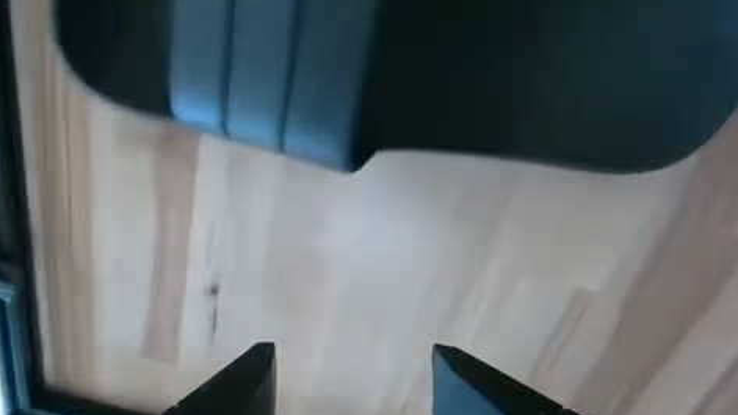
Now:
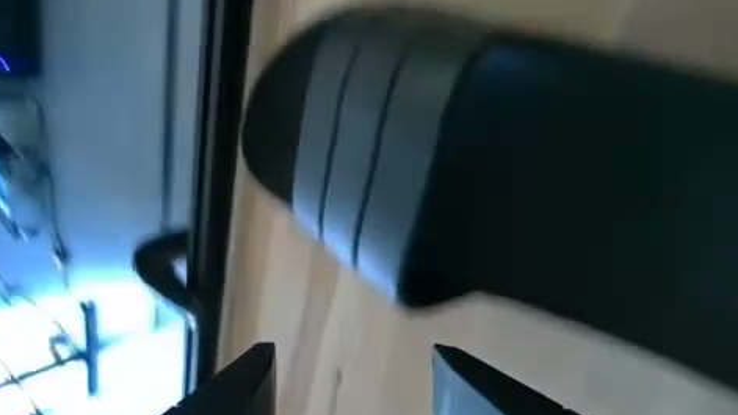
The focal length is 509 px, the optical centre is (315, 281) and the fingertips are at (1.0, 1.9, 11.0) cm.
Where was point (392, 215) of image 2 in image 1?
[333, 85]
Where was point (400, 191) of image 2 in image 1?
[340, 59]
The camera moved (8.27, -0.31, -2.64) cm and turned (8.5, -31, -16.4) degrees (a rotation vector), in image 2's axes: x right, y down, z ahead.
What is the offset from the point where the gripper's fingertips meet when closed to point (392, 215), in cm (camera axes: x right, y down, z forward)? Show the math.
Same point in image 1: (333, 85)
Lens distortion: small
Without the rotation = (333, 85) rotated by (-8.5, 31, 16.4) degrees = (692, 195)
Disparity in x = 692 - 392 = 300 px
Pixels from centre = 692 - 315 = 377 px
Depth = (focal length * move right - pixels from centre * move ahead) / disparity = (509 * 8.27 - 377 * (-2.64)) / 300 = (4209.43 - (-995.28)) / 300 = 5204.71 / 300 = 17.3 cm
Right of the camera = (x - centre x) * depth / focal length = (392 - 315) * 17.3 / 509 = 2.6 cm
Down from the camera = (y - centre y) * depth / focal length = (215 - 281) * 17.3 / 509 = -2.2 cm
From the fingertips = (right, down, depth) - fingertips = (2.6, -2.2, 17.3) - (1.0, 1.9, 11.0) = (1.6, -4.1, 6.3) cm
Would the fingertips close on that exact spot? no
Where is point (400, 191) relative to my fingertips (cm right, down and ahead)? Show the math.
Same point in image 1: (340, 59)
Lens distortion: small
Without the rotation = (340, 59) rotated by (-8.5, 31, 16.4) degrees = (710, 168)
Disparity in x = 710 - 400 = 310 px
Pixels from centre = 710 - 315 = 395 px
Depth = (focal length * move right - pixels from centre * move ahead) / disparity = (509 * 8.27 - 395 * (-2.64)) / 310 = (4209.43 - (-1042.8)) / 310 = 5252.23 / 310 = 16.9 cm
Right of the camera = (x - centre x) * depth / focal length = (400 - 315) * 16.9 / 509 = 2.8 cm
Down from the camera = (y - centre y) * depth / focal length = (191 - 281) * 16.9 / 509 = -3.0 cm
From the fingertips = (right, down, depth) - fingertips = (2.8, -3.0, 16.9) - (1.0, 1.9, 11.0) = (1.8, -4.9, 5.9) cm
Would the fingertips close on that exact spot? no
